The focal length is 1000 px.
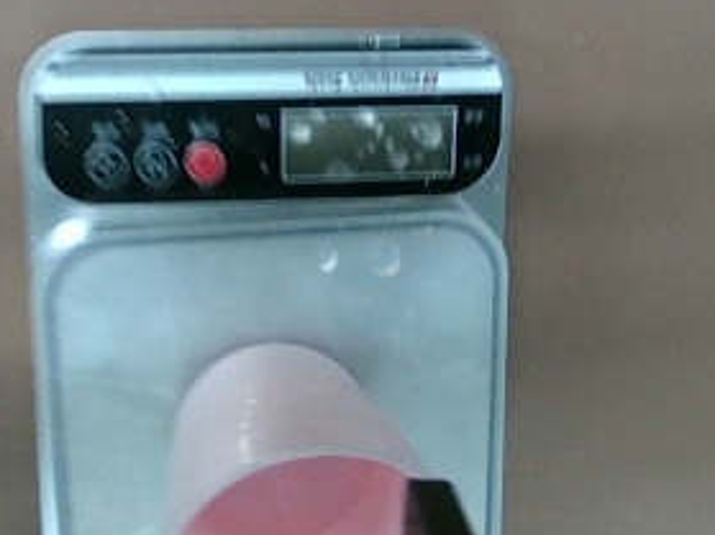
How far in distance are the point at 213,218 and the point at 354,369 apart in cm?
6.3

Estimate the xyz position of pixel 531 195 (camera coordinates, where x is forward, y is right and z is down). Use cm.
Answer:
(34.2, 5.8, -2.5)

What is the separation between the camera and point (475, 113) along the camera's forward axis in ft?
0.99

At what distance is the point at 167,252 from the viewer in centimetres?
29.3

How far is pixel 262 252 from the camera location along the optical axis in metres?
0.30

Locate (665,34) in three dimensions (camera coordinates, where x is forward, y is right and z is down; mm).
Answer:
(333, 101, -77)

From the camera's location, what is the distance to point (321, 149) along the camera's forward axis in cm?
29.5

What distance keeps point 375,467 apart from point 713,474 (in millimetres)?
173

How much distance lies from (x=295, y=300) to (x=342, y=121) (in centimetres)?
5.6

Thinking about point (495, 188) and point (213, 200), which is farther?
point (495, 188)

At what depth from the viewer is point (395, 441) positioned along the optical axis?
0.885 feet

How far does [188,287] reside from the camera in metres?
0.30

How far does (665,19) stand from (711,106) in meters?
0.04

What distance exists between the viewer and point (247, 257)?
297 millimetres

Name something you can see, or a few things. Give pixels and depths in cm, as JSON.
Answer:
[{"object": "small silver scale", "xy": [96, 362], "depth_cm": 29.8}]

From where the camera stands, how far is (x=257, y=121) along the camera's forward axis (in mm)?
289

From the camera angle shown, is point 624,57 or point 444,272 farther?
point 624,57
